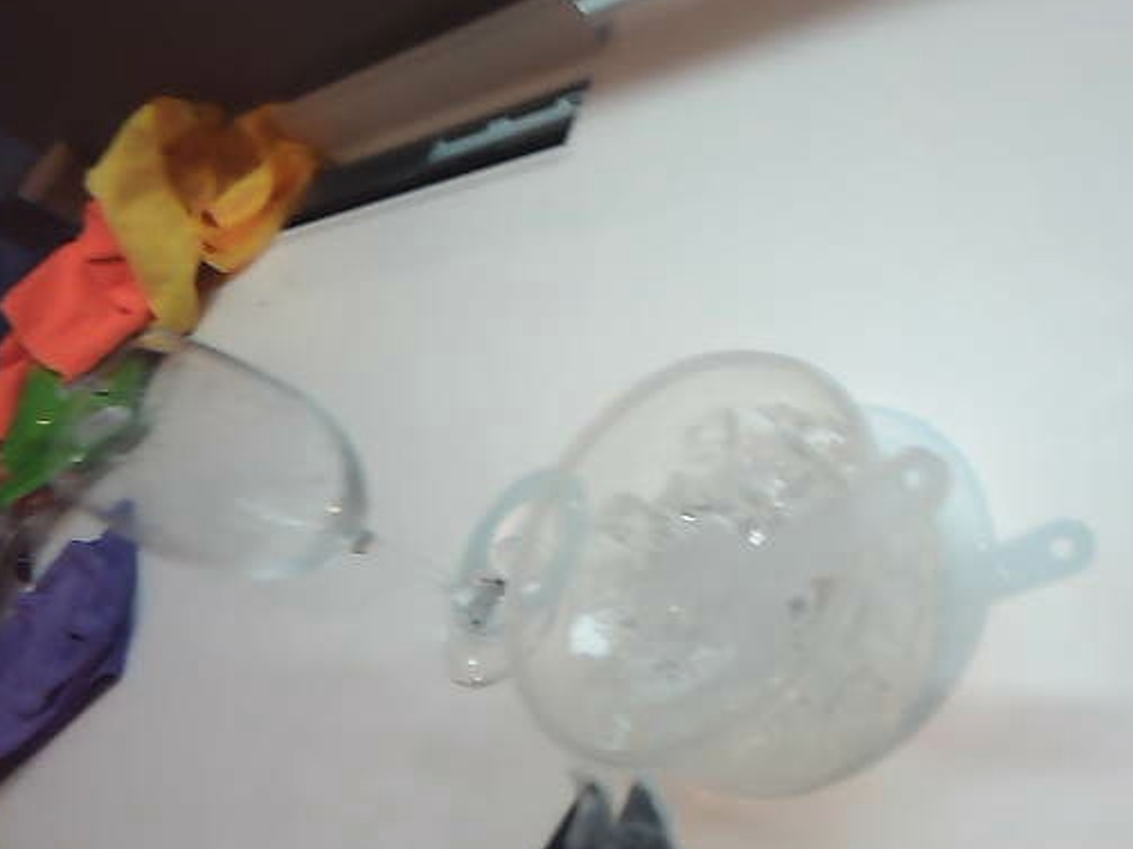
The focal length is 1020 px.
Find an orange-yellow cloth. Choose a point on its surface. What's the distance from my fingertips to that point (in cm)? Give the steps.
Where the fingertips would meet: at (620, 803), depth ≈ 9.6 cm
Orange-yellow cloth: at (194, 188), depth ≈ 91.5 cm
Ahead = object depth − fingertip depth = 91.5 − 9.6 = 81.9 cm
Right of the fingertips ≈ -45.4 cm
Down from the fingertips ≈ -22.9 cm
Total distance = √(ahead² + right² + down²) = √(81.9² + (-45.4)² + (-22.9)²) = 96.4 cm
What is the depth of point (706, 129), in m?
0.612
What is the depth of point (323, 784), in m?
0.506
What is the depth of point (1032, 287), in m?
0.418
